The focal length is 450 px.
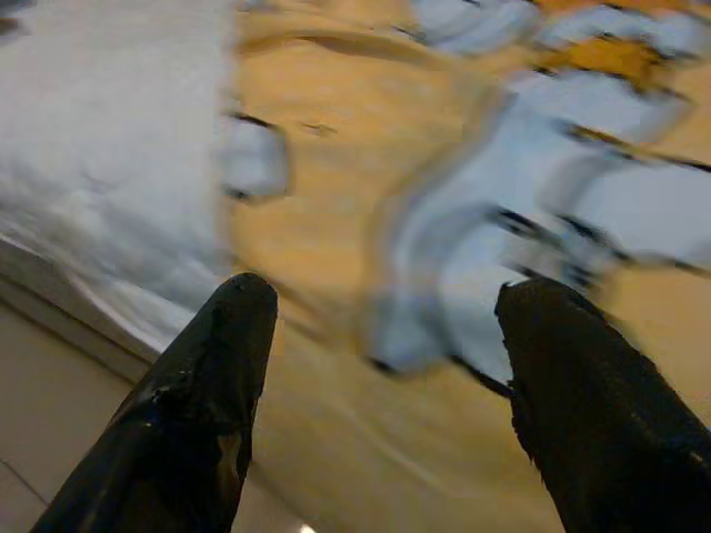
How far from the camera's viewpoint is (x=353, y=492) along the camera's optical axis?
262mm

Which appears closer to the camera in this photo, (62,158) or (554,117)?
(554,117)

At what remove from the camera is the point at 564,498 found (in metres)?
0.074

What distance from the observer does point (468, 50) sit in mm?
431

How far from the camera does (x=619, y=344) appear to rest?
72 millimetres

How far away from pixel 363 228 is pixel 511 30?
1.059ft

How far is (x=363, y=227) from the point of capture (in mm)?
256

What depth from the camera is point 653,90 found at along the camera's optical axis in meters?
0.343

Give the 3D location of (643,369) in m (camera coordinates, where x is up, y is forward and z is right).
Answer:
(-0.016, 0.067, 0.044)

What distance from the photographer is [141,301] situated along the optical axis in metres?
0.412

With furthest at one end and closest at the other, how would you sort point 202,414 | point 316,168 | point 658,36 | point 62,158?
1. point 62,158
2. point 658,36
3. point 316,168
4. point 202,414

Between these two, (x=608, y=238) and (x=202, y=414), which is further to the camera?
(x=608, y=238)

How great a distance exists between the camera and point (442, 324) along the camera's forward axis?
0.229 metres

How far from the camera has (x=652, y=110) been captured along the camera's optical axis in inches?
12.89

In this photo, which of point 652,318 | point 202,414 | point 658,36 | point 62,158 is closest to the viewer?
point 202,414

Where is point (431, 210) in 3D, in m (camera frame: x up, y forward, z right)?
(0.032, 0.262, 0.046)

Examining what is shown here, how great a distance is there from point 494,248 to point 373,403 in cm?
10.8

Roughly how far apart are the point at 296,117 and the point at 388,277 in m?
0.131

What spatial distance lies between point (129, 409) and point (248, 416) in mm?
22

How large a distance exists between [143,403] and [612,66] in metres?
0.435

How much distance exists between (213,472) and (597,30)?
19.52 inches

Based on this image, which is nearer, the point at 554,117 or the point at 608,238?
the point at 608,238

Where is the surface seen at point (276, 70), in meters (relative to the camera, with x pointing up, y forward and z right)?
(0.144, 0.331, -0.058)
